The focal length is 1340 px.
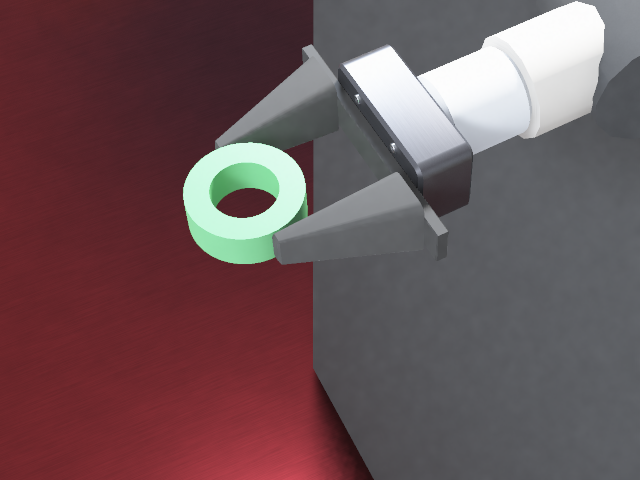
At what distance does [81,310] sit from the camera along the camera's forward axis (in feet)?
6.21

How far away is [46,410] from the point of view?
179.9cm

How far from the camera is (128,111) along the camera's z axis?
6.927ft

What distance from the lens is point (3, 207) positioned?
6.558ft

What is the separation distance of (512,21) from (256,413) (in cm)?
99.4

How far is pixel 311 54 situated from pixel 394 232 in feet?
0.36

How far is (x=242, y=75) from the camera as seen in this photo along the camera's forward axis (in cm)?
215.7

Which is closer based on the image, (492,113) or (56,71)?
(492,113)

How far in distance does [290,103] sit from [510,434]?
2.124ft

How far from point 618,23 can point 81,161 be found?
4.958 ft

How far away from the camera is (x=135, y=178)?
203.3 cm

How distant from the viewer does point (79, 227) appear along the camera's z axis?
1978mm

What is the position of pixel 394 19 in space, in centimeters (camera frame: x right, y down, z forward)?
(6.1, -18.2, 110.3)

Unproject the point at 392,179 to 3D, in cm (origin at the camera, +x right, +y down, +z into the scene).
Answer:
(3.2, -2.7, 59.5)

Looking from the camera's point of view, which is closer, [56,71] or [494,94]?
[494,94]

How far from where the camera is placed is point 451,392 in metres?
1.31

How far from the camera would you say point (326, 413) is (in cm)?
179.9

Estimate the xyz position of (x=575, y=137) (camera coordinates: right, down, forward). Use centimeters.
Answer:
(16.8, -6.8, 88.1)

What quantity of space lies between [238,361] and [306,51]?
1.23m

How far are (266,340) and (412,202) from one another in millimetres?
1293

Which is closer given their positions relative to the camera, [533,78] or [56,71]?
[533,78]
